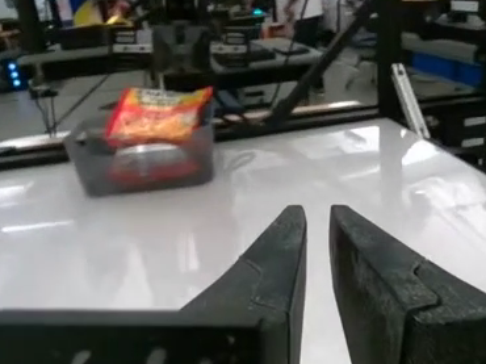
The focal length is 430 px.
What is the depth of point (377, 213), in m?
0.473
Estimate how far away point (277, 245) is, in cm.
8.1
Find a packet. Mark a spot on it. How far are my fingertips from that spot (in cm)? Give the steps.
Where the fingertips would meet: at (318, 232), depth ≈ 11.0 cm
Packet: at (154, 116), depth ≈ 61.4 cm
Ahead = object depth − fingertip depth = 61.4 − 11.0 = 50.4 cm
Right of the fingertips ≈ -19.0 cm
Down from the fingertips ≈ -7.9 cm
Total distance = √(ahead² + right² + down²) = √(50.4² + (-19.0)² + (-7.9)²) = 54.4 cm
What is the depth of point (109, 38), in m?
0.542
